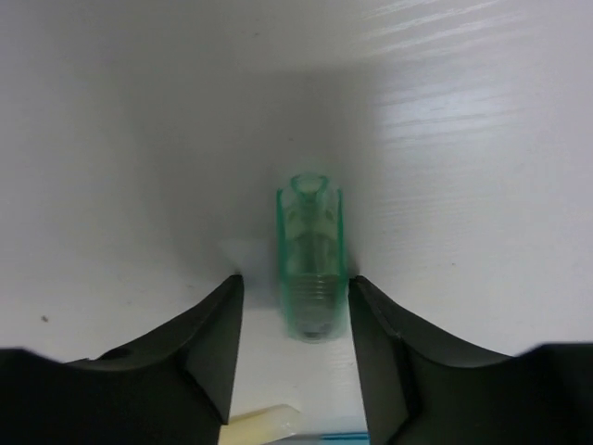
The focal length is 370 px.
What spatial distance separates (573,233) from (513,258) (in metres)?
0.022

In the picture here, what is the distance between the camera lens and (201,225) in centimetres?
12.8

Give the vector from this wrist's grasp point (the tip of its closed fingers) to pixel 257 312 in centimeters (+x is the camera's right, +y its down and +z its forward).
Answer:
(-1.8, 1.8, 1.8)

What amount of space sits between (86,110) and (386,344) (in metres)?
0.099

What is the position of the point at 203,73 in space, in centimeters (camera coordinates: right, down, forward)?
(-2.6, -3.9, 9.3)

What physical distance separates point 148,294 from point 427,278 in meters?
0.118

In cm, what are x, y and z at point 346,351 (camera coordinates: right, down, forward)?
(2.3, 6.6, 19.3)

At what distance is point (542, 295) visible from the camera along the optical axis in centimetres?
16.3

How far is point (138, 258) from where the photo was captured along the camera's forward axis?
0.458ft

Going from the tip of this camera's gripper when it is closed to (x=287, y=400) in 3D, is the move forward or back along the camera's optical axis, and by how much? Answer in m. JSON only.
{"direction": "forward", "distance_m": 0.087}

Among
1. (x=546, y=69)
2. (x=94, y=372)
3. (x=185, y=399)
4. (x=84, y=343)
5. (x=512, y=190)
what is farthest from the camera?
(x=84, y=343)

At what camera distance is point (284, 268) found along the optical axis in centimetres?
12.6

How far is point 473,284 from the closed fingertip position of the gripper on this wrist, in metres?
0.077

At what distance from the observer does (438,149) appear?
0.362ft

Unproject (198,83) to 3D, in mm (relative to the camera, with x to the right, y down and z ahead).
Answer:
(-27, -37, 95)

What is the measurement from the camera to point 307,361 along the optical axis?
19.9 centimetres

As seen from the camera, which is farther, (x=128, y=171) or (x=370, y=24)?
(x=128, y=171)

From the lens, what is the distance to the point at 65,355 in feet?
0.620

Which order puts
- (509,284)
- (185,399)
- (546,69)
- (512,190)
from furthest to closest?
(509,284)
(512,190)
(546,69)
(185,399)

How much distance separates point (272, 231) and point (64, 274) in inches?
3.49

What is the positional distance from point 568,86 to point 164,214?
0.127 metres

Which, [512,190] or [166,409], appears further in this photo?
[512,190]

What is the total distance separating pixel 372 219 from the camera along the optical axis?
0.129 m

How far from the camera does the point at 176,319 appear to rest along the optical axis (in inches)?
3.77

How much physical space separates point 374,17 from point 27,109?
0.095 metres

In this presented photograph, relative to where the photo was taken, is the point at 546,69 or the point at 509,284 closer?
the point at 546,69

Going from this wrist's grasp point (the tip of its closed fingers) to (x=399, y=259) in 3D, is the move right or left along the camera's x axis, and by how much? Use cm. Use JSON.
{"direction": "right", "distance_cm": 4.1}
